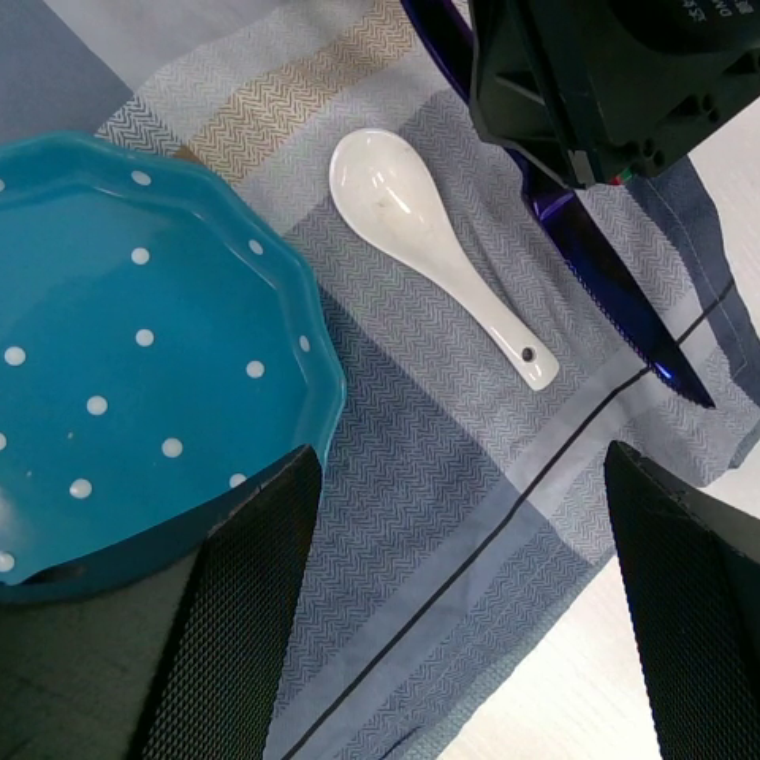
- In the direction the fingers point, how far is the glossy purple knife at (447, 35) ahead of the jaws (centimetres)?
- About 15.1 cm.
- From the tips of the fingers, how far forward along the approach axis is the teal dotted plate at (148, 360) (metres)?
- It's 0.076 m.
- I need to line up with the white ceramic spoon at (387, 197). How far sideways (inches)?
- 1.2 in to the left, approximately.
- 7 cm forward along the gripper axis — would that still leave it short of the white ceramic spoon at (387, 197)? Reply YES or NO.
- YES
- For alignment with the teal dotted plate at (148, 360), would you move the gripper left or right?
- My answer: left.
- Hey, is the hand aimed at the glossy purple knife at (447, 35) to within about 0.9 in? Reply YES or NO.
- NO
